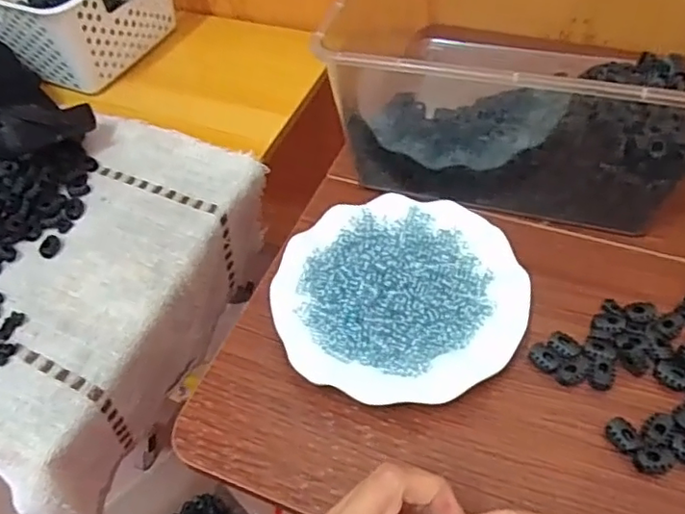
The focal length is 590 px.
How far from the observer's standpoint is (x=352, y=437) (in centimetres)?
39.9

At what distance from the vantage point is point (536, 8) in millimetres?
667

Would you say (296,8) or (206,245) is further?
(296,8)

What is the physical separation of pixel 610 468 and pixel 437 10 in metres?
0.533

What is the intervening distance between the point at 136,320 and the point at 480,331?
11.15 inches

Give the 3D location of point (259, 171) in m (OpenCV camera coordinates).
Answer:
(-0.087, -0.087, 0.611)

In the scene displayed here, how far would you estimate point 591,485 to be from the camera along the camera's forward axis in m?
0.365

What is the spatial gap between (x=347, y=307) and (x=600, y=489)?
0.657ft

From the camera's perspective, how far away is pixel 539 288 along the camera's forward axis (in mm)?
452

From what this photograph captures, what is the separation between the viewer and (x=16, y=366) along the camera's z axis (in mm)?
472

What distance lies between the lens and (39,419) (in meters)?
0.442

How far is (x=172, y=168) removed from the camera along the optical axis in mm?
610

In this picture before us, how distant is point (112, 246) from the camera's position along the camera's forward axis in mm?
542

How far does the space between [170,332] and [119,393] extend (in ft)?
0.248

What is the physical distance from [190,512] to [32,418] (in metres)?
0.460

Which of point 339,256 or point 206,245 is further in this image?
point 206,245

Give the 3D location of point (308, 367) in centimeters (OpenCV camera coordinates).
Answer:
(-2.4, 7.6, 40.0)

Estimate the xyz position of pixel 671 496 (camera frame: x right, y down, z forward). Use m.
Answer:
(0.198, 0.145, 0.353)

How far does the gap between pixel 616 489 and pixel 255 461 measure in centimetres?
23.0

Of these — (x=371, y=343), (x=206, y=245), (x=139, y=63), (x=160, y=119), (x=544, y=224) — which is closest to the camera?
(x=371, y=343)

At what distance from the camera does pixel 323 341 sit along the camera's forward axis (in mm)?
417

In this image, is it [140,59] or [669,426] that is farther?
[140,59]

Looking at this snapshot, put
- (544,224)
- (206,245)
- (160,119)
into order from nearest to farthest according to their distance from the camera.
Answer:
(544,224), (206,245), (160,119)
